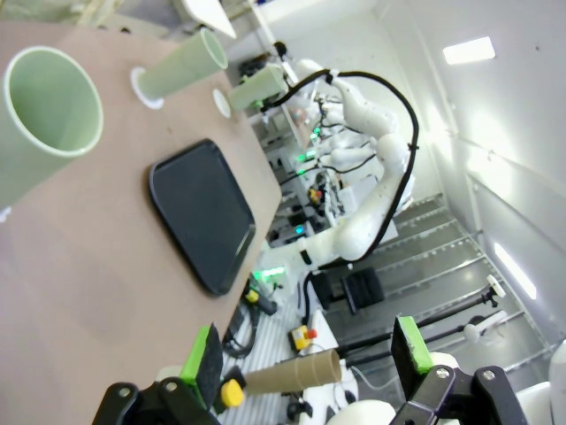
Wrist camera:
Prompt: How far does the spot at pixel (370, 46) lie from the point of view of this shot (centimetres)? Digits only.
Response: 428.9

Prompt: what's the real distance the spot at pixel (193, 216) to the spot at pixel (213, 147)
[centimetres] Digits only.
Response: 24.2

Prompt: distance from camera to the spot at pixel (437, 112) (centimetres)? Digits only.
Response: 359.5

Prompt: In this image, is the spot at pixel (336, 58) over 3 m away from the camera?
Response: Yes

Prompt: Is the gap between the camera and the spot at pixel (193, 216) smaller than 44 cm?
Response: No

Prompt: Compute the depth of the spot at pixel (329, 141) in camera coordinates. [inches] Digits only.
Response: 112.7

